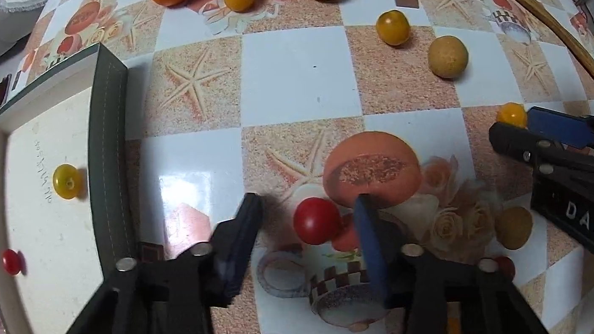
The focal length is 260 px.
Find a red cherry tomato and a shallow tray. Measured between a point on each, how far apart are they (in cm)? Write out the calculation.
Red cherry tomato: pixel (317, 220), depth ≈ 10.8 cm
Shallow tray: pixel (108, 140), depth ≈ 11.5 cm
Offset in the image plane ≈ 12.0 cm
Depth offset = 11.5 − 10.8 = 0.7 cm
Straight-line distance = √(offset in the image plane² + depth offset²) = √(12.0² + 0.7²) = 12.0 cm
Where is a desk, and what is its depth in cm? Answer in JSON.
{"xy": [305, 80], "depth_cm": 14.6}
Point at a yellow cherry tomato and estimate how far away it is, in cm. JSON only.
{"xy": [511, 115], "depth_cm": 12.5}
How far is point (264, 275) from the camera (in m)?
0.116
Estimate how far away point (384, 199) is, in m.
0.127
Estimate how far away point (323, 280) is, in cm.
11.5
